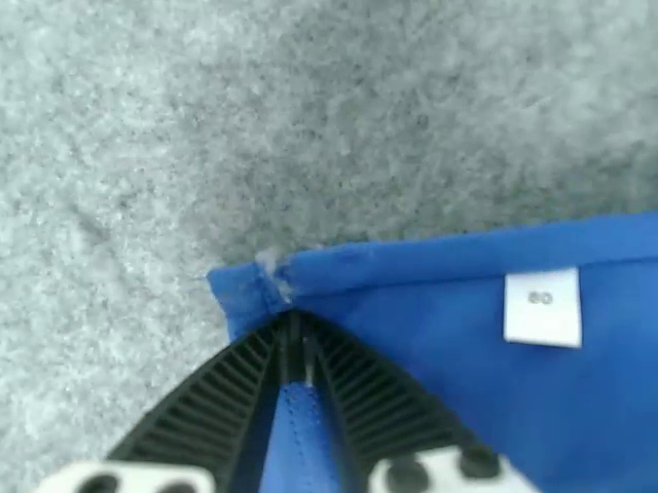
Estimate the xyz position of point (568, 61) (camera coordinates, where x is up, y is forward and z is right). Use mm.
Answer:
(41, 103, 53)

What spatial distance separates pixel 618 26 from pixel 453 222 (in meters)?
0.054

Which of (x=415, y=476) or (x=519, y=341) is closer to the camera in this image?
(x=415, y=476)

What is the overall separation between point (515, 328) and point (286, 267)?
55mm

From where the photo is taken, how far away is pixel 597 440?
0.362 ft

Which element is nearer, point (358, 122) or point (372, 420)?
point (372, 420)

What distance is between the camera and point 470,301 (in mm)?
109

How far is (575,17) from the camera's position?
101mm

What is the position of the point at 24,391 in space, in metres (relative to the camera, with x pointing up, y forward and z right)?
(-0.042, 0.136, -0.089)

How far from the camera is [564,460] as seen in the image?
0.370 feet

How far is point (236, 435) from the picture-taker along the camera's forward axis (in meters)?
0.084

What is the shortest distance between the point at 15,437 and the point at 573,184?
6.68 inches

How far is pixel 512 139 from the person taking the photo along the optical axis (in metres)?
0.107

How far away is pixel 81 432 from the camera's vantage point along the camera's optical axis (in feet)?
0.447

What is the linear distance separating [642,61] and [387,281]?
0.073 metres

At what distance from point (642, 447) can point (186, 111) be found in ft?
0.447

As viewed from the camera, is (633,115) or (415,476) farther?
(633,115)

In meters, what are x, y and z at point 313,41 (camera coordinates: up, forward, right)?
(0.048, 0.109, -0.003)

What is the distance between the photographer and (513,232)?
0.339 feet

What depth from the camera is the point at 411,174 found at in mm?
111

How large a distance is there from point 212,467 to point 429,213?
7.2 centimetres
